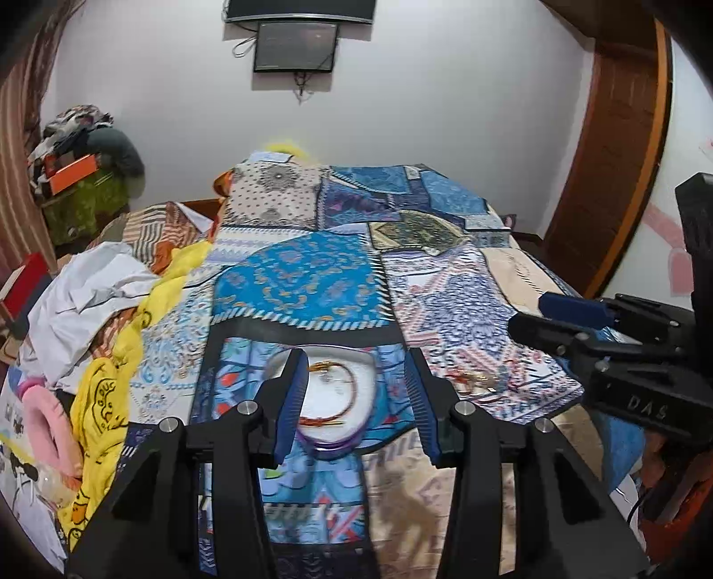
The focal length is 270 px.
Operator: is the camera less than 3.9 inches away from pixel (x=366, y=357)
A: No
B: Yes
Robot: A
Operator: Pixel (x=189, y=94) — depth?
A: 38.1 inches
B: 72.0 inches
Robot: A
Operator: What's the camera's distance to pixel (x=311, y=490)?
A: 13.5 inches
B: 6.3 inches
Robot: B
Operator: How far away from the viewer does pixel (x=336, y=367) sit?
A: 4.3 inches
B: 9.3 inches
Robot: B
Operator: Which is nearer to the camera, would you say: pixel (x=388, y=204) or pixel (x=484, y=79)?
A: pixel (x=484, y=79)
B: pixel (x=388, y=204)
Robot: B
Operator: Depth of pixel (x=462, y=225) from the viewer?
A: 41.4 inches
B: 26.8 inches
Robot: B
